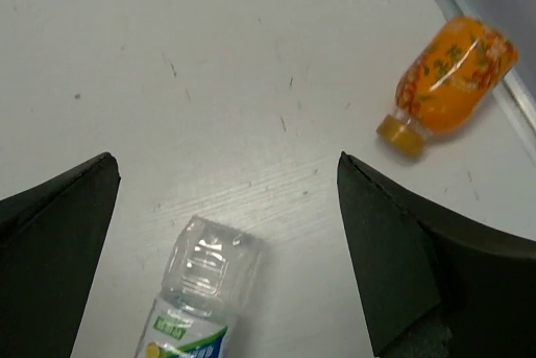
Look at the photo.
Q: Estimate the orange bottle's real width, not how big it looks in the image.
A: 6.0 centimetres
